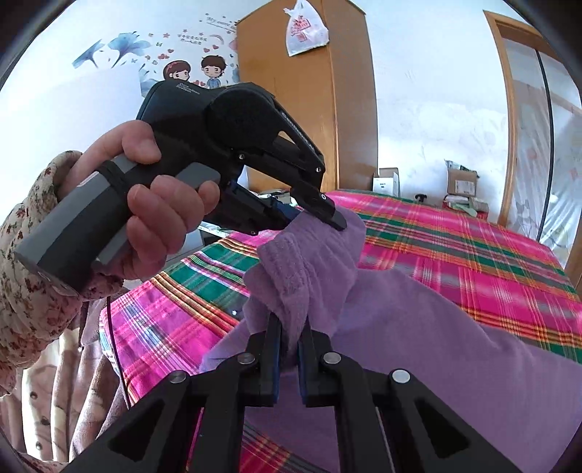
Tell me the distance from the viewpoint to the spot at (425, 201). [inches] Reply in plain English.
Answer:
Depth: 50.7 inches.
Give me the depth of the spot at (132, 145). [inches] Reply in plain English.
Answer:
3.2 inches from the camera.
camera to the spot at (411, 294) distance pls
[inches] Reply in plain English.
Answer:
The camera is 8.9 inches from the spot at (411, 294).
How much distance separates the camera from the spot at (407, 119)? [inches] Reply in plain English.
Answer:
It's 45.0 inches away.
Determine whether the spot at (310, 165) is positioned at a distance of less than 10 inches from the camera.
Answer:
yes
camera to the spot at (235, 350) distance pls
[inches] Reply in plain English.
Answer:
I'd estimate 7.1 inches.
What is the depth value of the spot at (205, 359)? [inches] Reply in plain English.
Answer:
The depth is 7.3 inches.
